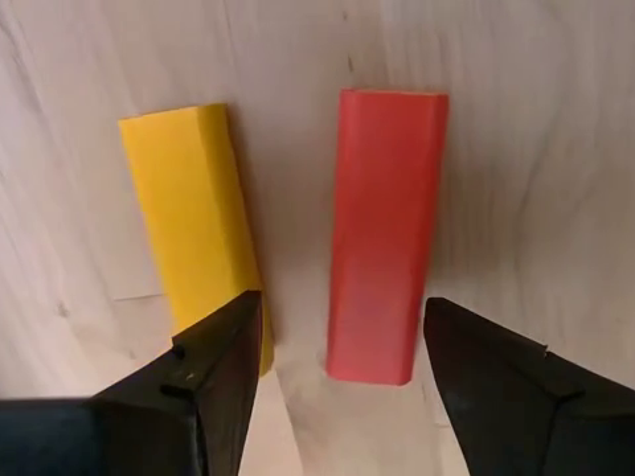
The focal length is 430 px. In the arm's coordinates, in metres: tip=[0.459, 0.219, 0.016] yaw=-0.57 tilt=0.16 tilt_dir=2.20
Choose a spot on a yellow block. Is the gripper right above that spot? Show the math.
Yellow block: at (196, 210)
Going straight down, the gripper lands at: (355, 316)
Error right in the image ≈ -0.040 m
Error up in the image ≈ 0.027 m
Image right, in the arm's axes = (cos(yaw), sin(yaw)) = (cos(-0.57), sin(-0.57)) = (0.842, -0.540)
Image up, in the arm's axes = (-sin(yaw), cos(yaw)) = (0.540, 0.842)
Move = error right * image right + error up * image up = -0.040 * (0.842, -0.540) + 0.027 * (0.540, 0.842) = (-0.019, 0.044) m
Target = tip + move = (0.459, 0.219) + (-0.019, 0.044) = (0.440, 0.263) m
Distance to move = sqrt((-0.019)^2 + 0.044^2) = 0.048 m
Lined up (within 0.02 m)? 0.048 >= 0.02, so no
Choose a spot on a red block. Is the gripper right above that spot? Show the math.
Red block: at (385, 232)
Going straight down, the gripper lands at: (355, 316)
Error right in the image ≈ 0.007 m
Error up in the image ≈ 0.023 m
Image right, in the arm's axes = (cos(yaw), sin(yaw)) = (cos(-0.57), sin(-0.57)) = (0.842, -0.540)
Image up, in the arm's axes = (-sin(yaw), cos(yaw)) = (0.540, 0.842)
Move = error right * image right + error up * image up = 0.007 * (0.842, -0.540) + 0.023 * (0.540, 0.842) = (0.018, 0.016) m
Target = tip + move = (0.459, 0.219) + (0.018, 0.016) = (0.477, 0.235) m
Distance to move = sqrt(0.018^2 + 0.016^2) = 0.024 m
Lined up (within 0.02 m)? 0.024 >= 0.02, so no
